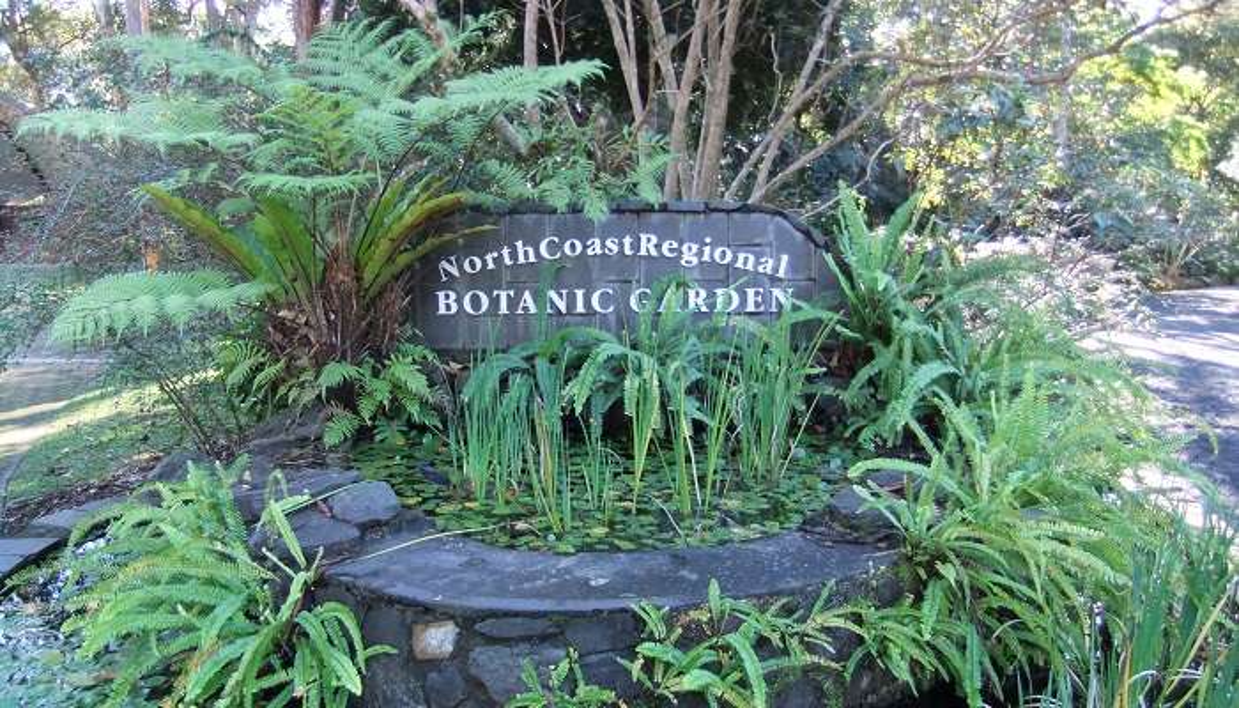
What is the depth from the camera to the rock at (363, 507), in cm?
309.4
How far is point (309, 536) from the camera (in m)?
2.898
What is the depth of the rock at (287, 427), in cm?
401.2
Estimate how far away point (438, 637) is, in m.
2.525
